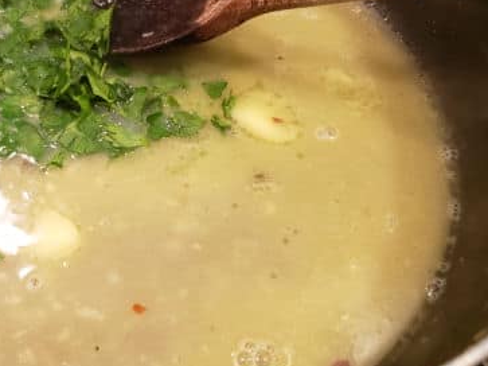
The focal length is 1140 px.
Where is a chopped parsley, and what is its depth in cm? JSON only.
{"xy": [54, 76], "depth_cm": 36.6}
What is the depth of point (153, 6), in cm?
37.1
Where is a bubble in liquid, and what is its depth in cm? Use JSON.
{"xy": [261, 357], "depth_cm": 31.7}
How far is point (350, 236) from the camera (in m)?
0.34
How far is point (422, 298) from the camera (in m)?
0.33
